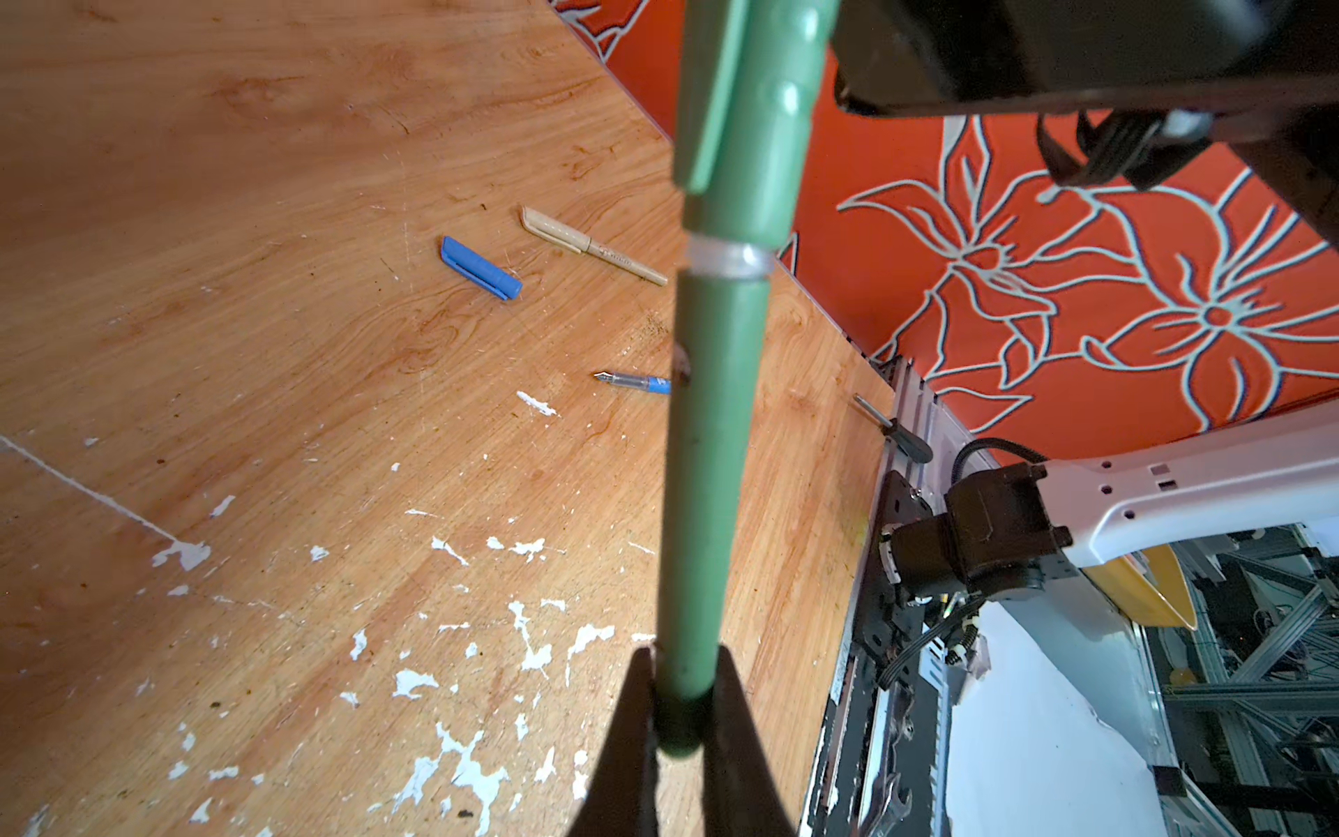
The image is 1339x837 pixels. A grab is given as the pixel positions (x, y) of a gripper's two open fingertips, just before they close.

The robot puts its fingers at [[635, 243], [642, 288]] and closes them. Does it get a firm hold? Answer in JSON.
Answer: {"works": false, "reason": "off_balance"}

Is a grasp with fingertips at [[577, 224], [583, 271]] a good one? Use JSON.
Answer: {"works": true}

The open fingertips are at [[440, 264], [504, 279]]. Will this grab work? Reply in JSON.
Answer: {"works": false, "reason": "finger_hits_object"}

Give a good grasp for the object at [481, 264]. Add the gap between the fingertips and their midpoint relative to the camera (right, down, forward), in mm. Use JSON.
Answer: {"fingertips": [[420, 239], [534, 308]], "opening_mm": 85, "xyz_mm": [-144, -85, 337]}

